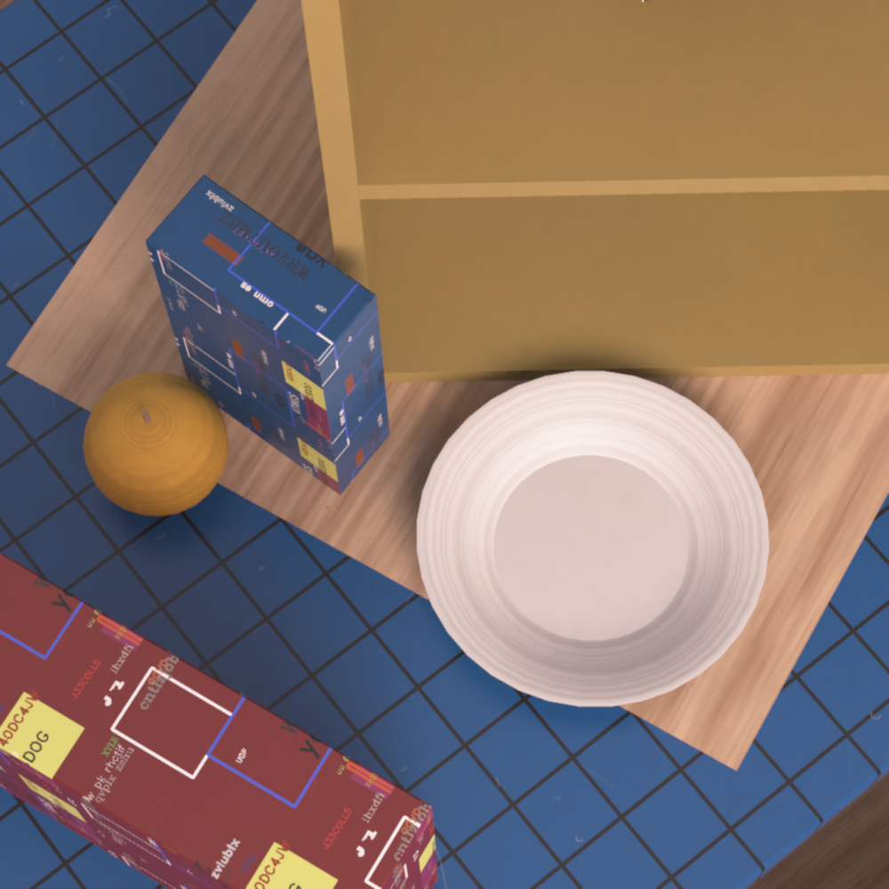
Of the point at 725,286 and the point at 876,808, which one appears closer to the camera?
the point at 725,286

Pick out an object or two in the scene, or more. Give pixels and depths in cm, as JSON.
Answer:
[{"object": "box", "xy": [273, 332], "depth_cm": 93.2}]

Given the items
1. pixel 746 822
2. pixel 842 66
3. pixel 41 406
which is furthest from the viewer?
pixel 41 406

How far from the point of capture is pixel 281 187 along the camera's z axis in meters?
1.128

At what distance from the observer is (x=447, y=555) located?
104.9 cm

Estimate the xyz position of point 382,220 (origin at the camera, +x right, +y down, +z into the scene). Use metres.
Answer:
(-0.029, -0.104, 1.109)

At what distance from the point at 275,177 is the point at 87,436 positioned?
17.0 centimetres

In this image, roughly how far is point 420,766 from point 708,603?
14.4 centimetres

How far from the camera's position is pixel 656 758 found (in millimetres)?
1034

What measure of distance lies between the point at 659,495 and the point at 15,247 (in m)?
0.322

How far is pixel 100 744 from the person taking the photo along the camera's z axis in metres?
0.880

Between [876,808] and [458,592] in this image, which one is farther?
[876,808]

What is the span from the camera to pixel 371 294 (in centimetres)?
93.5

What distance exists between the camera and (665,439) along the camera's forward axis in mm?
1070

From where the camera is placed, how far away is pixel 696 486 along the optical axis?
106.5cm

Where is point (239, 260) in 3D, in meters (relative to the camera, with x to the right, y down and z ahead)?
(-0.081, -0.072, 0.941)

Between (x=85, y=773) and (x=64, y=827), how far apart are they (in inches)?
6.29

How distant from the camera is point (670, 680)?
1.023 meters
